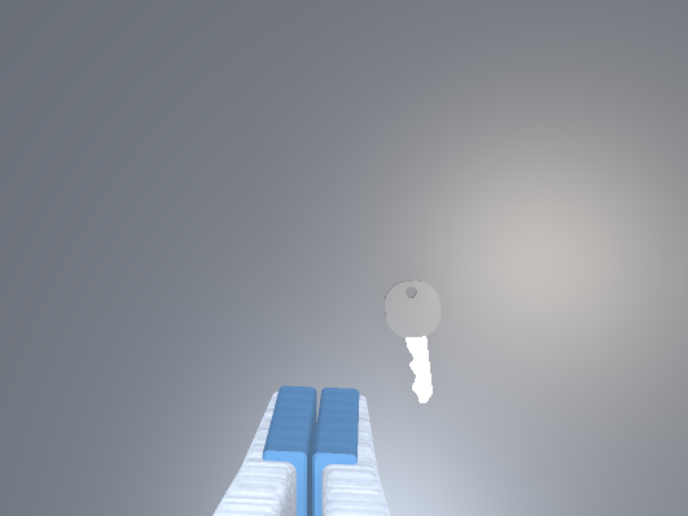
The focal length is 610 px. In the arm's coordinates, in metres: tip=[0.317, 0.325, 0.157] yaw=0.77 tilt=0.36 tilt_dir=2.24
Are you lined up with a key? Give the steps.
Key: at (415, 327)
Spot straight below the gripper: (330, 350)
Error right in the image ≈ 0.030 m
Error up in the image ≈ 0.010 m
Image right, in the arm's axes = (cos(yaw), sin(yaw)) = (cos(0.77), sin(0.77)) = (0.718, 0.696)
Image up, in the arm's axes = (-sin(yaw), cos(yaw)) = (-0.696, 0.718)
Move = error right × image right + error up × image up = 0.030 × (0.718, 0.696) + 0.010 × (-0.696, 0.718) = (0.015, 0.028) m
New position = tip + move = (0.317, 0.325) + (0.015, 0.028) = (0.332, 0.353) m
Length of the move = √(0.015² + 0.028²) = 0.032 m
Lined up (within 0.02 m)? 0.032 ≥ 0.02, so no
